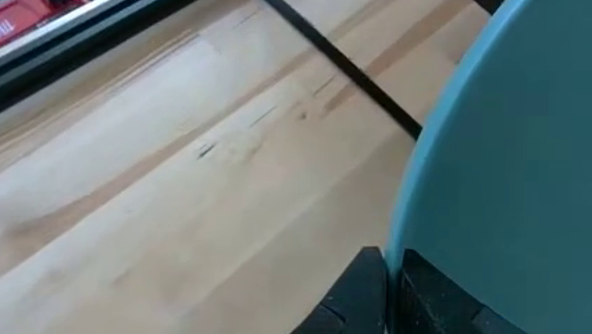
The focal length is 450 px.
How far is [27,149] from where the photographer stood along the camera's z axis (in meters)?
0.313

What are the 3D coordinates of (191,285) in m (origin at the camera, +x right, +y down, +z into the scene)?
(-0.063, 0.073, 0.281)

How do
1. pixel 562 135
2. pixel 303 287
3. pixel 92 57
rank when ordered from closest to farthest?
pixel 562 135
pixel 303 287
pixel 92 57

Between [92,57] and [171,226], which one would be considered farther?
[92,57]

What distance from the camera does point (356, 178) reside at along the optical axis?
1.036 ft

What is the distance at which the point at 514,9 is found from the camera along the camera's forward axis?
3.60 inches

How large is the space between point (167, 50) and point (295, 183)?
0.140 m

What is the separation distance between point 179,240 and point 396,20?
0.247 m

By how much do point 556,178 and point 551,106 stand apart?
0.020 metres

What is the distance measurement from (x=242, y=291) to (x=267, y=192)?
0.067m

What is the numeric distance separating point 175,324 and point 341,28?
9.95 inches

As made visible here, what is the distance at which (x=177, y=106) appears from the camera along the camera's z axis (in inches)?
13.06

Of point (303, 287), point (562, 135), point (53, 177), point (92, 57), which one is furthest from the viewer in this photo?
point (92, 57)

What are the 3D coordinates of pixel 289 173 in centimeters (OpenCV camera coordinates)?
(-0.3, 0.5, 31.5)

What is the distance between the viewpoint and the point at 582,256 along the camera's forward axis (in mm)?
118

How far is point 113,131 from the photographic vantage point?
0.321 metres

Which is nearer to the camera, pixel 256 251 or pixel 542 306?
pixel 542 306

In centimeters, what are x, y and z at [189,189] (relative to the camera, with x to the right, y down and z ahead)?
(-6.9, 1.6, 30.7)

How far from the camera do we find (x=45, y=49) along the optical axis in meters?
0.327

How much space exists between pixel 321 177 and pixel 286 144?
0.035m

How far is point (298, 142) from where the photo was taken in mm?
325

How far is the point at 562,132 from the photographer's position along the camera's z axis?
10.5 cm
